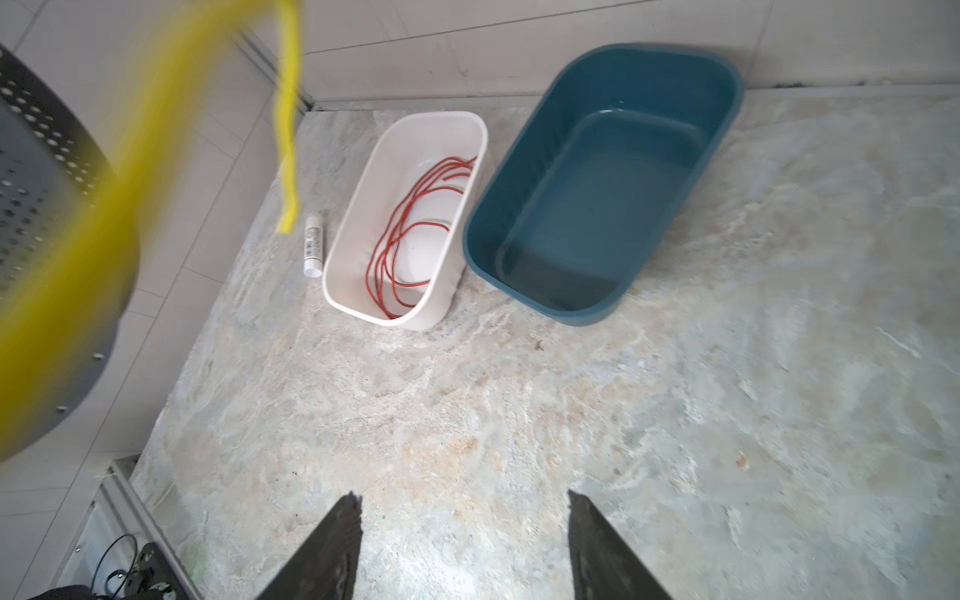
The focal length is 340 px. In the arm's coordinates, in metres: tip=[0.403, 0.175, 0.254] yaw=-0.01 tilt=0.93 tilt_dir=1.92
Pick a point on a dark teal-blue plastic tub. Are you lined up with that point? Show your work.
Dark teal-blue plastic tub: pixel (519, 155)
Spot straight below the gripper: (573, 482)
Offset right in the image ≈ -0.009 m
Offset up in the image ≈ 0.289 m
Image right, in the arm's axes = (cos(yaw), sin(yaw)) = (cos(-0.01), sin(-0.01)) = (1.000, -0.010)
Image up, in the arm's axes = (-sin(yaw), cos(yaw)) = (0.010, 1.000)
Move = offset right × image right + offset up × image up = -0.009 × (1.000, -0.010) + 0.289 × (0.010, 1.000) = (-0.006, 0.289) m
Target = tip + move = (0.403, 0.175) + (-0.006, 0.289) = (0.397, 0.464) m
Distance to move = √((-0.006)² + 0.289²) = 0.289 m
Lined up (within 0.02 m)? 0.289 ≥ 0.02, so no
